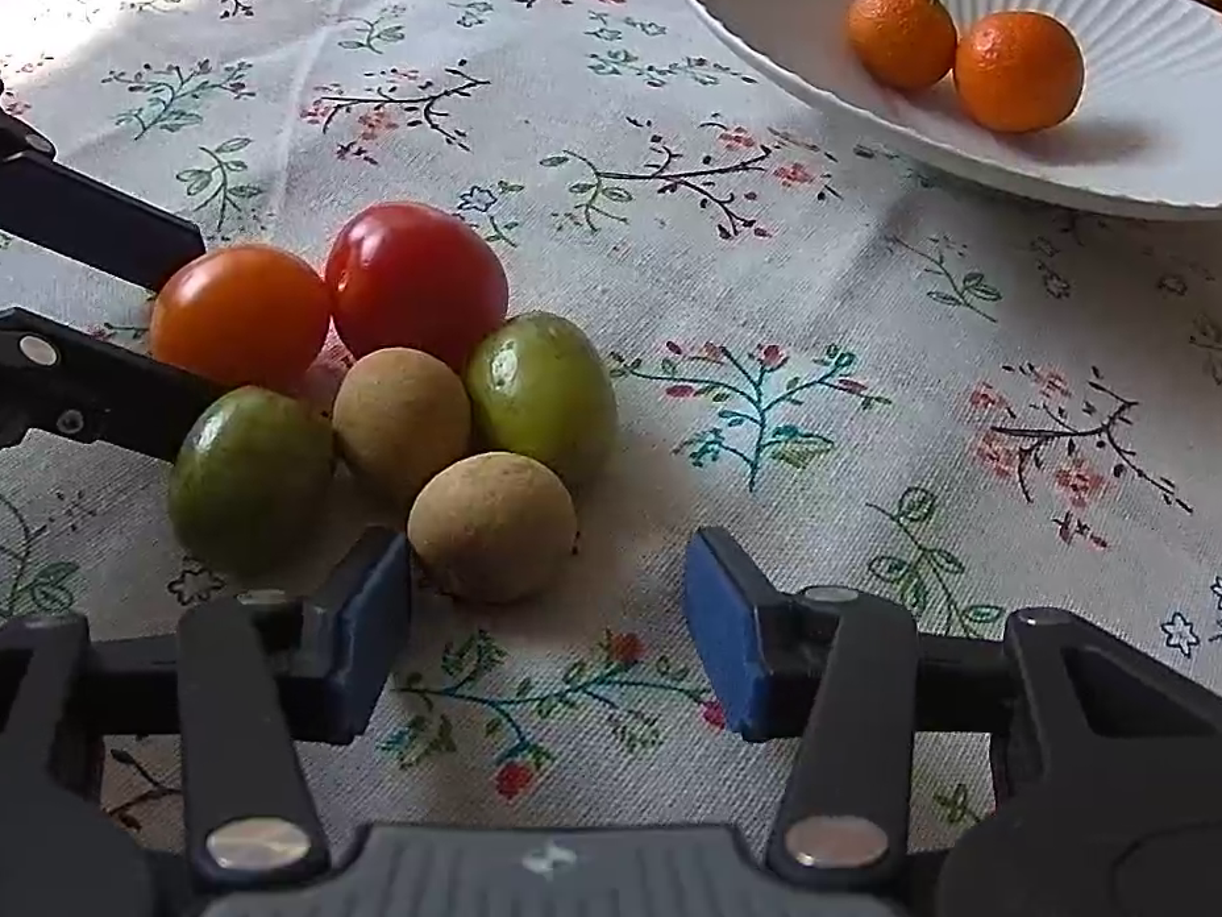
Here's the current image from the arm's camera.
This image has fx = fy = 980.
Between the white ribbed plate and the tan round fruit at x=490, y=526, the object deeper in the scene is the white ribbed plate.
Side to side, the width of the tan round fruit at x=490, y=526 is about 2.5 centimetres.
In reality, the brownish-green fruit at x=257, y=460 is 2.6 centimetres wide.
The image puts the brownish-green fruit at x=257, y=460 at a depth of 15.5 centimetres.
